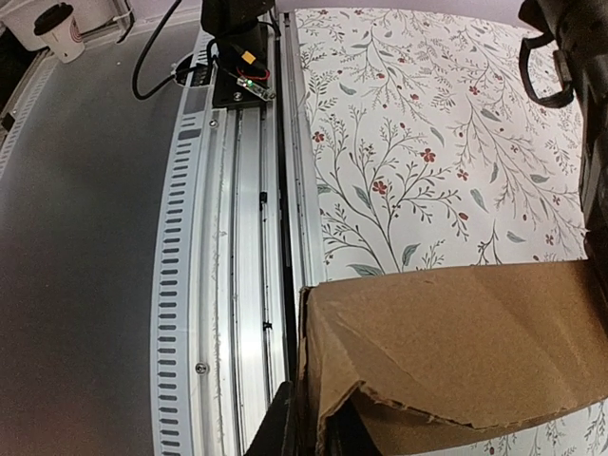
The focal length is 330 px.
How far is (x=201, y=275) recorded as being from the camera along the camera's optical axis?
296mm

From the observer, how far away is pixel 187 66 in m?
0.43

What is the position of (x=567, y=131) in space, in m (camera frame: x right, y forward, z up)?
(0.408, 0.374, 0.147)

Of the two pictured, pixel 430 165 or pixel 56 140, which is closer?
pixel 430 165

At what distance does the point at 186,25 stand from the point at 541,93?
62.6 centimetres

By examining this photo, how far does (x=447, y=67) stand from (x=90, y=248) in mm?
541

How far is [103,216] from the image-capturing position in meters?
0.33

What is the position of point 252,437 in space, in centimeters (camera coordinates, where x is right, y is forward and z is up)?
(-4.5, 23.3, -18.0)

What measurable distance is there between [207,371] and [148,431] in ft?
0.29

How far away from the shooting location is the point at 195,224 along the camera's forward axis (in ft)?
1.04

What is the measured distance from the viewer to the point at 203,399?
0.25 m

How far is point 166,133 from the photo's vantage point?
372 millimetres

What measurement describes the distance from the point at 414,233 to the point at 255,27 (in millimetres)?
318

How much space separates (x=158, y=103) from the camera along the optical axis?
39.7cm

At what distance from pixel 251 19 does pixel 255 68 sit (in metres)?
0.07

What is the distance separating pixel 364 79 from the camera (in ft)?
1.32

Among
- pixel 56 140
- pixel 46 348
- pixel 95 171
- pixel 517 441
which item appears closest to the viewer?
pixel 517 441

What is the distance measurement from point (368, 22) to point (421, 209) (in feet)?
1.19

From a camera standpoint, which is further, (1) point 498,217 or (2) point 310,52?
(2) point 310,52

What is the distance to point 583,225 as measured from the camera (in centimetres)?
30.9

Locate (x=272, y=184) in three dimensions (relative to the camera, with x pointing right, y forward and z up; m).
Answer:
(-0.035, 0.336, 0.043)

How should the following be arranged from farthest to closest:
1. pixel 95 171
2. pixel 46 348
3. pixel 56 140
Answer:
pixel 56 140, pixel 95 171, pixel 46 348
